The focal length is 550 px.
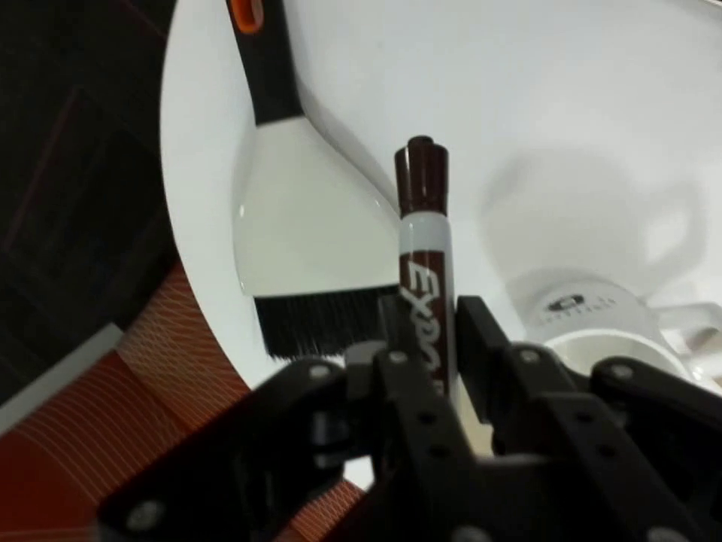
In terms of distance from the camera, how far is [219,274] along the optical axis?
0.464 meters

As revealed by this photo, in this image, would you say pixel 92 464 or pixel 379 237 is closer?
pixel 379 237

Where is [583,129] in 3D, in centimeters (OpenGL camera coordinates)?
(13.6, 8.7, -34.8)

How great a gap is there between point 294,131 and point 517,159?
14.7cm

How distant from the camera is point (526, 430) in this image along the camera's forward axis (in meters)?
0.114

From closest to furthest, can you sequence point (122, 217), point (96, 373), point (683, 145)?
point (683, 145) → point (96, 373) → point (122, 217)

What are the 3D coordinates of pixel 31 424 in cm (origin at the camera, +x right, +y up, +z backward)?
(-49.4, -23.1, -80.2)

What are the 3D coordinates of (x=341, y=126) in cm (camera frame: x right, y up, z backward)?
(-1.4, 10.1, -38.7)

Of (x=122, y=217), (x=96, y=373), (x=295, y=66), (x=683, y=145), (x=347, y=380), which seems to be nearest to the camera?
(x=347, y=380)

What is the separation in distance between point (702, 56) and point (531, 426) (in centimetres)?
29.8

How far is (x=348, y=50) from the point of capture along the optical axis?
14.35 inches

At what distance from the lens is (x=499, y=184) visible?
37.4cm

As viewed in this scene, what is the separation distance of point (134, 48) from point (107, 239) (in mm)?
525

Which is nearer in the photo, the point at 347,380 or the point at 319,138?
the point at 347,380

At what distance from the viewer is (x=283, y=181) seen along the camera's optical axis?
1.220 ft

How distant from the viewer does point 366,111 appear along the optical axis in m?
0.378

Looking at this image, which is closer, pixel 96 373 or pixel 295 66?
pixel 295 66

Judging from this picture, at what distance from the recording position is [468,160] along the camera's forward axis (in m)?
0.373

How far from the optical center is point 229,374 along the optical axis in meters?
0.860

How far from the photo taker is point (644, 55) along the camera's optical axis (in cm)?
32.3

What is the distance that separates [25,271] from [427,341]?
1.800m

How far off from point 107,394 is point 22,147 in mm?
931

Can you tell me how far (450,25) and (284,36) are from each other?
0.346ft
